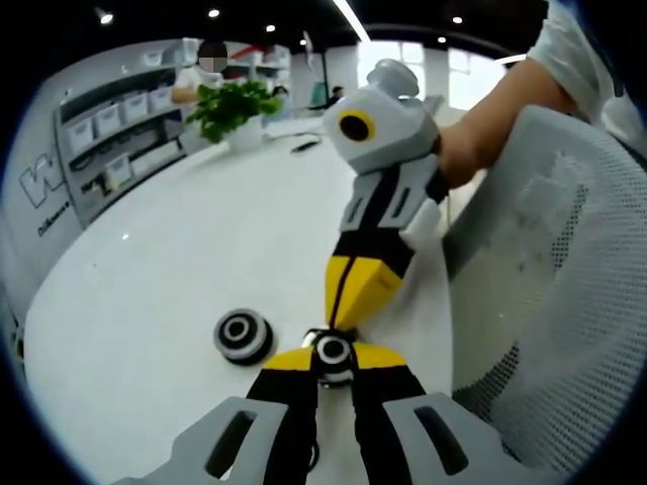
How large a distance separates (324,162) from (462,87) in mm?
5088

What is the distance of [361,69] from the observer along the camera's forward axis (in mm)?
3440

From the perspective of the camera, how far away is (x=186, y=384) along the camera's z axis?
4.46 inches

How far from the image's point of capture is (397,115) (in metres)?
0.117

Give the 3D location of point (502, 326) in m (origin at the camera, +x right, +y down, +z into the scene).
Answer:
(0.151, 0.068, 0.132)

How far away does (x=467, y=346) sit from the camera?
0.166 m

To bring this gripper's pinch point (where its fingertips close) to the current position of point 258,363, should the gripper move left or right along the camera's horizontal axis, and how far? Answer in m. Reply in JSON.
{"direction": "left", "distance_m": 0.055}

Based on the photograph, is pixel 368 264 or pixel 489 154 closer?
pixel 368 264

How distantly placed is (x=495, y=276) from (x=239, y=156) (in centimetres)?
76.8

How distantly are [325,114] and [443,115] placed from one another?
513.5cm

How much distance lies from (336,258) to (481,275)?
0.151 metres

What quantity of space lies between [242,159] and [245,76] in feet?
10.359

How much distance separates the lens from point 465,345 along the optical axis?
169 millimetres

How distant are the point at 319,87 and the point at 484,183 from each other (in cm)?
193.6

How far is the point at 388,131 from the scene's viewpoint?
0.128 meters

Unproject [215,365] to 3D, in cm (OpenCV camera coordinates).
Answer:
(-8.7, 8.9, 12.9)

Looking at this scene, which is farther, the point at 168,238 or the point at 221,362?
the point at 168,238

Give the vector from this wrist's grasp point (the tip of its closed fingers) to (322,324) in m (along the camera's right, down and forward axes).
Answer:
(-0.009, 0.000, 0.041)

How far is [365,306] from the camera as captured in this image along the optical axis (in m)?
0.123

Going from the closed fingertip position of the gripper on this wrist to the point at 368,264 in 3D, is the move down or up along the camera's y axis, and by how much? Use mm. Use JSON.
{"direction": "up", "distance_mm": 49}

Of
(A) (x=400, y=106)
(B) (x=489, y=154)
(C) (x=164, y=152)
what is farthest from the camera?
(C) (x=164, y=152)

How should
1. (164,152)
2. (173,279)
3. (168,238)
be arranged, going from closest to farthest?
(173,279) < (168,238) < (164,152)

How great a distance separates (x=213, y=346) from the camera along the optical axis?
14.3 centimetres

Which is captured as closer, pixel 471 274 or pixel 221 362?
pixel 221 362

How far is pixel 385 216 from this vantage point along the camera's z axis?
13.5 cm

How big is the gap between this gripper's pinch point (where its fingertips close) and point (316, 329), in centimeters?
2.4

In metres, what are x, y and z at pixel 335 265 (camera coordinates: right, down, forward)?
(0.004, 0.012, 0.149)
